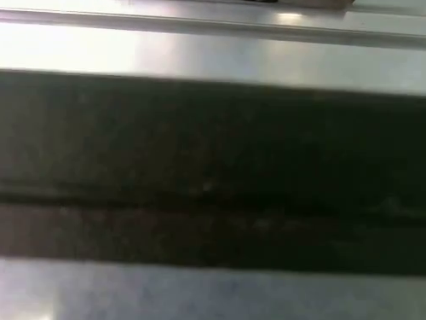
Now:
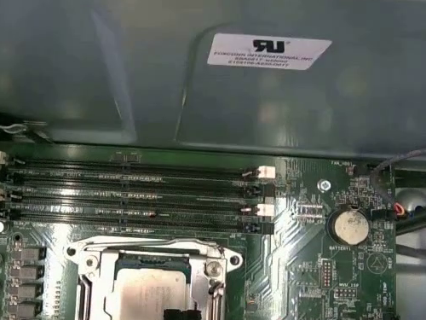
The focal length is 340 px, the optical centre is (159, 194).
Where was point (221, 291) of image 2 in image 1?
out of view
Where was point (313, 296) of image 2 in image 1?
out of view
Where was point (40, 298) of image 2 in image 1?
out of view
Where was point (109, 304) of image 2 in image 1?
out of view
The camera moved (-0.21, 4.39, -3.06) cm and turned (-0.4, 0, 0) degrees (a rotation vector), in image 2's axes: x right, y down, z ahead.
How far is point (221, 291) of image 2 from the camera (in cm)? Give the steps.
In image 1: out of view, so can't triangulate
Depth ≈ 18.9 cm
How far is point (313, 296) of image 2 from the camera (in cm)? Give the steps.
In image 1: out of view, so can't triangulate
Depth ≈ 19.5 cm
